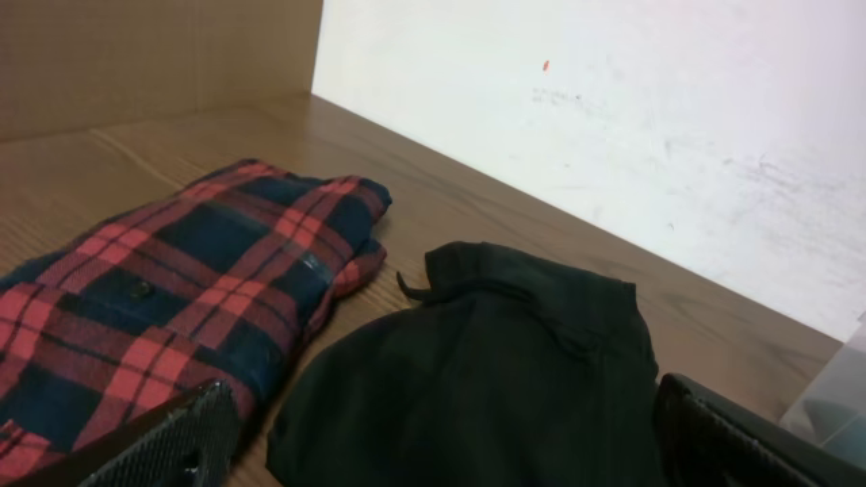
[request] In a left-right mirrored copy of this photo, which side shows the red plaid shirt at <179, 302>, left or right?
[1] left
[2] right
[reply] 2
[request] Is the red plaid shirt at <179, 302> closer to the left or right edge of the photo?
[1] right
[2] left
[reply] 2
